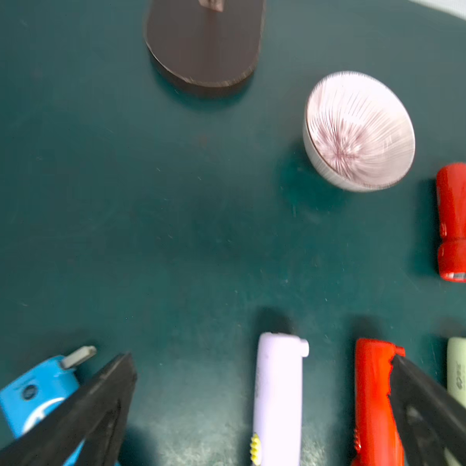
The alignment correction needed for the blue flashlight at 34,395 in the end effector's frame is 14.2 centimetres to the left and 7.5 centimetres down.
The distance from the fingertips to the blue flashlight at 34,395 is 16.5 centimetres.
